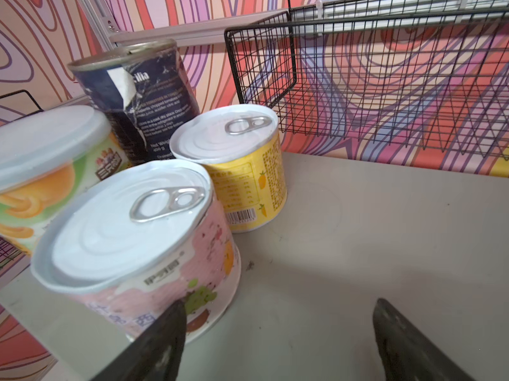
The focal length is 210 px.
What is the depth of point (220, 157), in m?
0.125
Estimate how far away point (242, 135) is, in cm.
14.3
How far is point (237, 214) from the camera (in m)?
0.151
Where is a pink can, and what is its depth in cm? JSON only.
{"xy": [136, 248], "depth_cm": 8.3}
